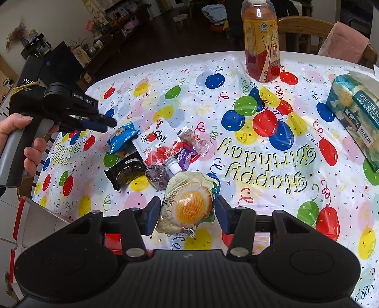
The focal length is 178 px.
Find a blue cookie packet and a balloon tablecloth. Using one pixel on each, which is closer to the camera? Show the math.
Blue cookie packet: at (122, 139), depth: about 29.9 cm
Balloon tablecloth: at (272, 189), depth: about 22.0 cm
Depths: 22.0 < 29.9
Closer: balloon tablecloth
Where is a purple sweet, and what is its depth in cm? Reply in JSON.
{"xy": [159, 177], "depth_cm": 25.3}
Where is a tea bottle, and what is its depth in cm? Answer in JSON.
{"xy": [260, 40], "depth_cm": 23.7}
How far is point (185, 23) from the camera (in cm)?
240.4
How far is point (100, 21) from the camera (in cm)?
218.3
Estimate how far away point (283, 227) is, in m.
0.069
